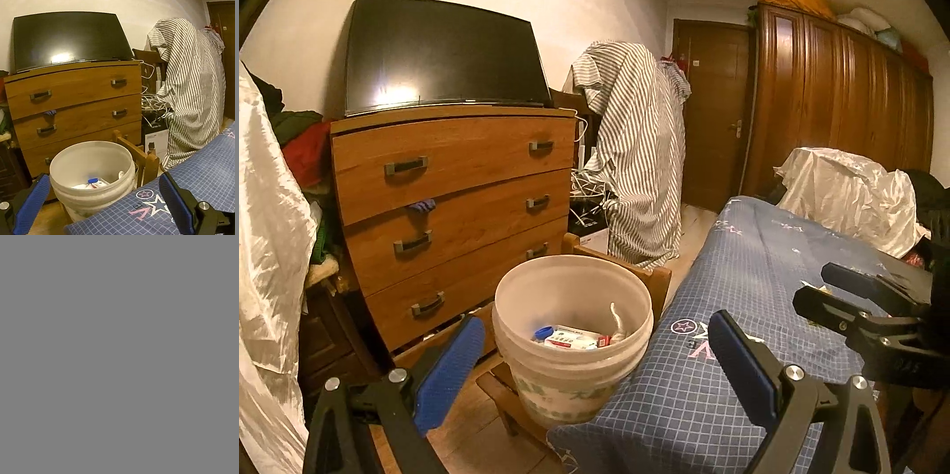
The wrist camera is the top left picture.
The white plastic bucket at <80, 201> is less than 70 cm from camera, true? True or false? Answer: True.
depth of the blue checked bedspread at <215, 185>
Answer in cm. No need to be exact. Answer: 32 cm.
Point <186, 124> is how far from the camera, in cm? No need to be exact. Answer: 114 cm.
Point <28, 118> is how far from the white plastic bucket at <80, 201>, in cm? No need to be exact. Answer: 53 cm.
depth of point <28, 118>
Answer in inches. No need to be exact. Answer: 25 in.
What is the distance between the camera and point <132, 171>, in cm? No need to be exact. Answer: 38 cm.
